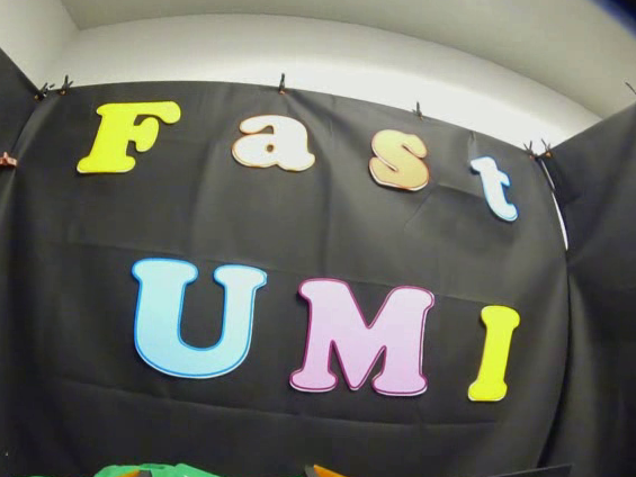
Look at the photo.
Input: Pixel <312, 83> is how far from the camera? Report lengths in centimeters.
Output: approx. 126.8 centimeters
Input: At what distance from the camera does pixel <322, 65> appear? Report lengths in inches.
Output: approx. 52.3 inches
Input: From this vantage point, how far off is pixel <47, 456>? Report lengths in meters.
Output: approx. 0.603 meters
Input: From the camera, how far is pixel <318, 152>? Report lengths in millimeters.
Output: approx. 1122 millimeters
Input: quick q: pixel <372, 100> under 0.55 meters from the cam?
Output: no
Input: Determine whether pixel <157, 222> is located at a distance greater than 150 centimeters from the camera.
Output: no
